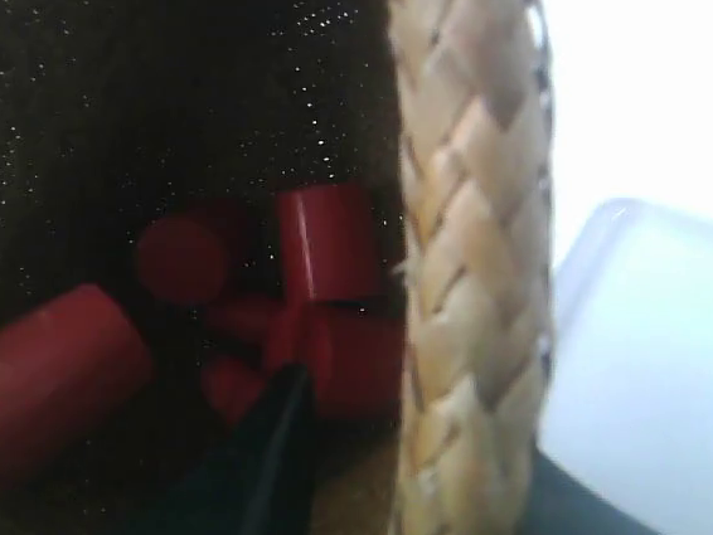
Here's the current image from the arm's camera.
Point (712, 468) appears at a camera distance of 33 centimetres.
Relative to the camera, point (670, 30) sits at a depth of 50 centimetres.
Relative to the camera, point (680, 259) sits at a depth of 39 centimetres.
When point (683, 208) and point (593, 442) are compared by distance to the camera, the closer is point (593, 442).
